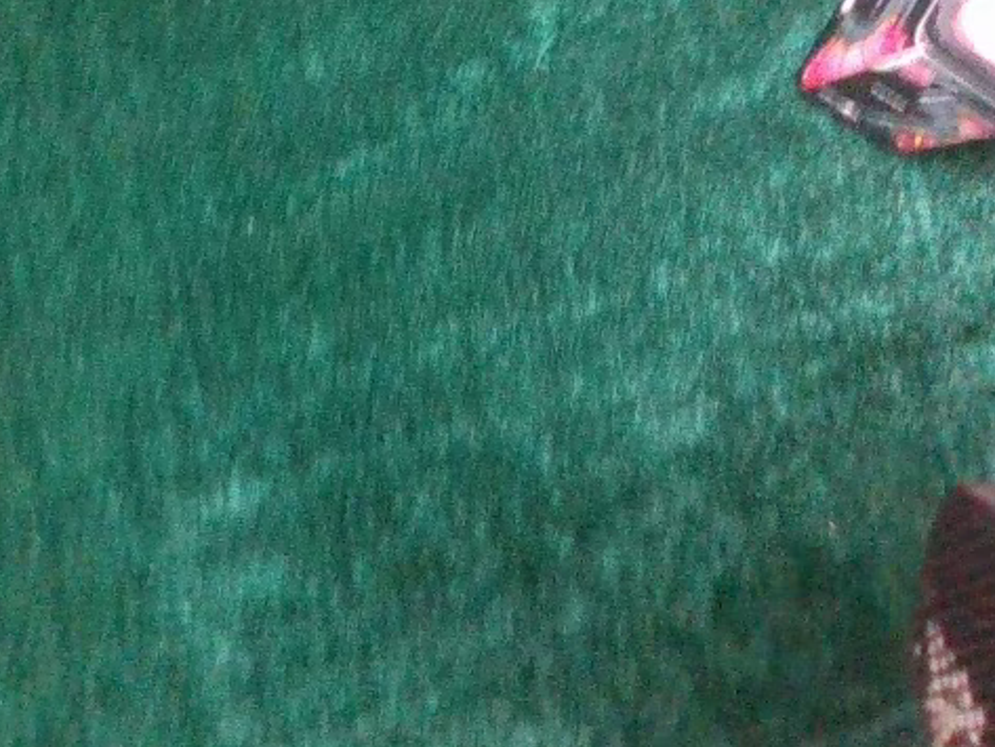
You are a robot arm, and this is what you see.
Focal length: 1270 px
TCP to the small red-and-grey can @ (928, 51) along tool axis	8 inches.
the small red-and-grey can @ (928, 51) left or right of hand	Right.
